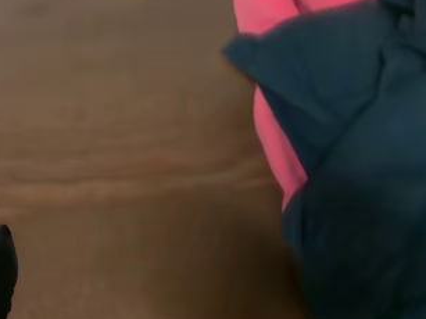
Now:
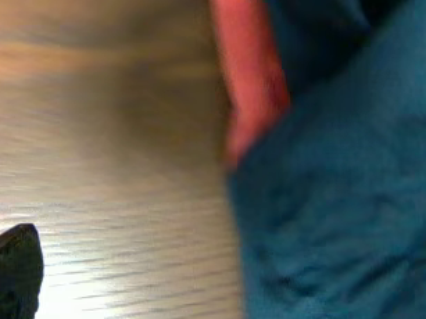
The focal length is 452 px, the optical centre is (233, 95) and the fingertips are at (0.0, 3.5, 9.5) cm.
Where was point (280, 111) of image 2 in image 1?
[303, 184]
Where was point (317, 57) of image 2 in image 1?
[319, 155]
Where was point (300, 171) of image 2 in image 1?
[319, 202]
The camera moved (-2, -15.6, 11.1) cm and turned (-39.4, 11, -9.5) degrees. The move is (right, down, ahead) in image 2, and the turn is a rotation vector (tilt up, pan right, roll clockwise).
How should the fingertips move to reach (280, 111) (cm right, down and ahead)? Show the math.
Same point in image 1: (303, 184)
Lens distortion: small
Without the rotation = (303, 184) rotated by (39.4, -11, 9.5) degrees = (227, -142)
Disparity in y = -142 - 111 = -253 px
Pixels from centre = -142 - 95 = -237 px
Depth = (focal length · move down - pixels from centre · move ahead) / disparity = (452 · (-15.6) - (-237) · 11.1) / (-253) = (-7051.2 - (-2630.7)) / (-253) = -4420.5 / (-253) = 17.5 cm
Right of the camera = (x - centre x) · depth / focal length = (280 - 233) · 17.5 / 452 = 1.8 cm
Down from the camera = (y - centre y) · depth / focal length = (111 - 95) · 17.5 / 452 = 0.6 cm
Offset = (right, down, depth) - fingertips = (1.8, 0.6, 17.5) - (0.0, 3.5, 9.5) = (1.8, -2.9, 8.0) cm
Between the fingers? no
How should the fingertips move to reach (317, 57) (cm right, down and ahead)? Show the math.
Same point in image 1: (319, 155)
Lens distortion: small
Without the rotation = (319, 155) rotated by (39.4, -11, 9.5) degrees = (251, -174)
Disparity in y = -174 - 57 = -231 px
Pixels from centre = -174 - 95 = -269 px
Depth = (focal length · move down - pixels from centre · move ahead) / disparity = (452 · (-15.6) - (-269) · 11.1) / (-231) = (-7051.2 - (-2985.9)) / (-231) = -4065.3 / (-231) = 17.6 cm
Right of the camera = (x - centre x) · depth / focal length = (317 - 233) · 17.6 / 452 = 3.3 cm
Down from the camera = (y - centre y) · depth / focal length = (57 - 95) · 17.6 / 452 = -1.5 cm
Offset = (right, down, depth) - fingertips = (3.3, -1.5, 17.6) - (0.0, 3.5, 9.5) = (3.3, -5.0, 8.1) cm
Between the fingers? no
